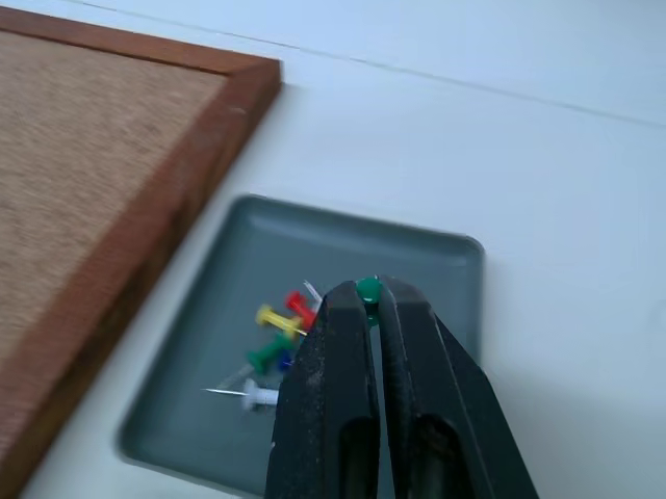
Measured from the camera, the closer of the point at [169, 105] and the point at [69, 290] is the point at [69, 290].
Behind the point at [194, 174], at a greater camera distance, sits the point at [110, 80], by 3.5 centimeters.
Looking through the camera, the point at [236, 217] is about 15.1 centimeters away.
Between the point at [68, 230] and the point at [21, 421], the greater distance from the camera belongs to the point at [68, 230].
